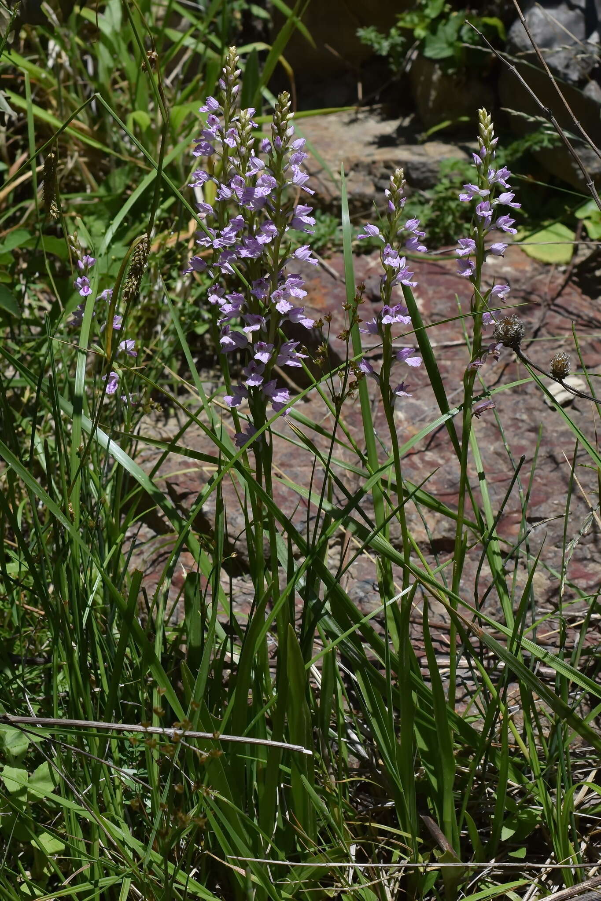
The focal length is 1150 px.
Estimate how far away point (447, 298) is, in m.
0.922
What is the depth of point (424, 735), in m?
0.601
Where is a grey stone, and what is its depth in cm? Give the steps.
Position in the image: (367, 157)
Opposite edges: (310, 157), (467, 157)
Size in pixels = 467 - 310 = 157 px
True size: about 14.7 cm
Depth = focal length * true size / size in pixels = 1150 * 14.7 / 157 = 107.7 cm
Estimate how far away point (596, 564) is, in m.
0.720
